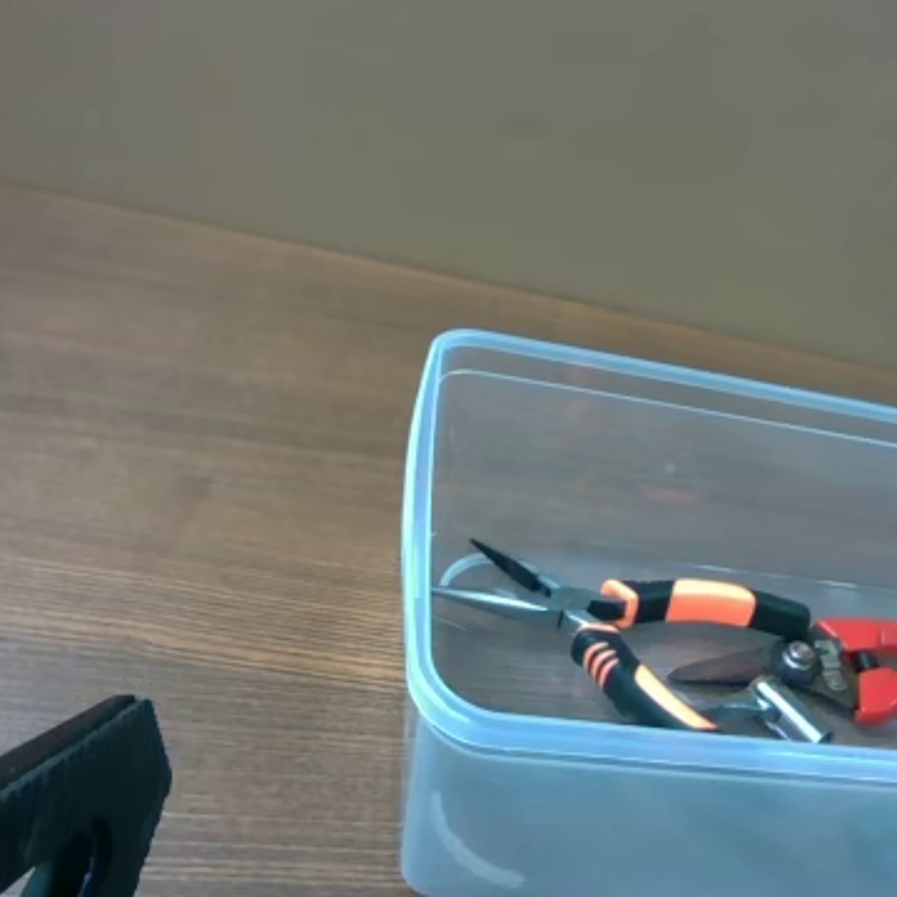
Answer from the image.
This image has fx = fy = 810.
range to the container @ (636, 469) from gripper tips: 10.2 inches
